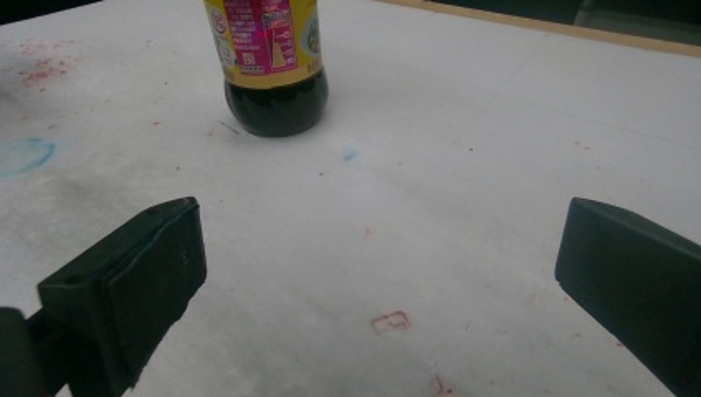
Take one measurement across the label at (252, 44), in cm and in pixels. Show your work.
Physical size ≈ 5.7 cm
Opposite edges: (215, 44), (318, 44)
Apparent size = 318 - 215 = 103 px
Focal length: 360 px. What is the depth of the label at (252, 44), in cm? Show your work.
Distance = focal length · physical size / apparent size = 360 · 5.7 / 103 = 19.9 cm
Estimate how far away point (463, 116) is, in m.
0.242
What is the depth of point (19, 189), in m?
0.198
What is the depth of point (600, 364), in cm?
12.3
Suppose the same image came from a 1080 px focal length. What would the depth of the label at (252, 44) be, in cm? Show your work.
Distance = focal length · physical size / apparent size = 1080 · 5.7 / 103 = 59.8 cm
